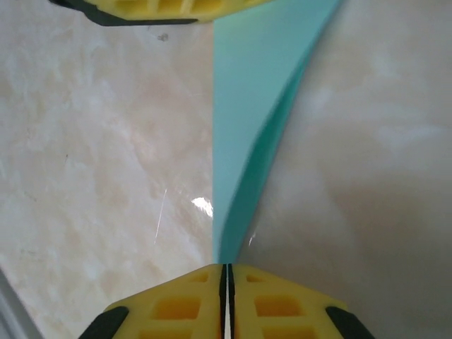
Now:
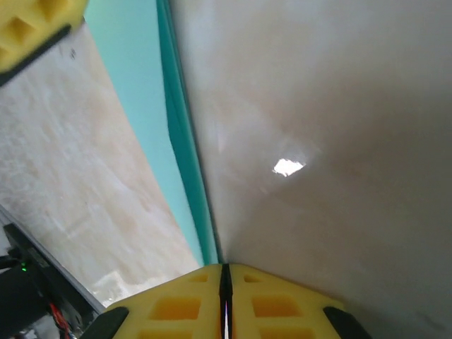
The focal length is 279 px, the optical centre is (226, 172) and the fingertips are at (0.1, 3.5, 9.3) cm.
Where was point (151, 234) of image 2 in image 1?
[140, 218]
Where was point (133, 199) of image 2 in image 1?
[142, 181]
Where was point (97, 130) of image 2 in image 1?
[141, 105]
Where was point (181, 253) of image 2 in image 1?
[169, 244]
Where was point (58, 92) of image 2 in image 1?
[115, 51]
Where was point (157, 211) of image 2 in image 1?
[167, 203]
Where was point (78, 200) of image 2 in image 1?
[56, 149]
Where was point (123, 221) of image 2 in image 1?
[111, 194]
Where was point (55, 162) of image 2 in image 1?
[51, 100]
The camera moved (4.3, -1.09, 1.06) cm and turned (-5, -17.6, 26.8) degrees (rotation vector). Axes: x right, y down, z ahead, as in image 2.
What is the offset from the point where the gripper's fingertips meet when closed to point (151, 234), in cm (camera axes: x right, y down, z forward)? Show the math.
Same point in image 1: (140, 218)
Lens distortion: small
Without the rotation = (140, 218) rotated by (5, 17.6, -26.8) degrees = (249, 206)
Disparity in x = 249 - 151 = 98 px
Pixels from centre = 249 - 226 = 23 px
Depth = (focal length · move right - pixels from centre · move ahead) / disparity = (279 · 4.3 - 23 · 1.06) / 98 = (1199.7 - 24.38) / 98 = 1175.32 / 98 = 12.0 cm
Right of the camera = (x - centre x) · depth / focal length = (151 - 226) · 12.0 / 279 = -3.2 cm
Down from the camera = (y - centre y) · depth / focal length = (234 - 172) · 12.0 / 279 = 2.7 cm
From the fingertips = (right, down, depth) - fingertips = (-3.2, 2.7, 12.0) - (0.1, 3.5, 9.3) = (-3.3, -0.8, 2.7) cm
Between the fingers? no
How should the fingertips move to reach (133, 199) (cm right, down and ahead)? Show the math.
Same point in image 1: (142, 181)
Lens distortion: small
Without the rotation = (142, 181) rotated by (5, 17.6, -26.8) degrees = (234, 173)
Disparity in x = 234 - 133 = 101 px
Pixels from centre = 234 - 226 = 8 px
Depth = (focal length · move right - pixels from centre · move ahead) / disparity = (279 · 4.3 - 8 · 1.06) / 101 = (1199.7 - 8.48) / 101 = 1191.22 / 101 = 11.8 cm
Right of the camera = (x - centre x) · depth / focal length = (133 - 226) · 11.8 / 279 = -3.9 cm
Down from the camera = (y - centre y) · depth / focal length = (199 - 172) · 11.8 / 279 = 1.1 cm
From the fingertips = (right, down, depth) - fingertips = (-3.9, 1.1, 11.8) - (0.1, 3.5, 9.3) = (-4.0, -2.4, 2.5) cm
Between the fingers? no
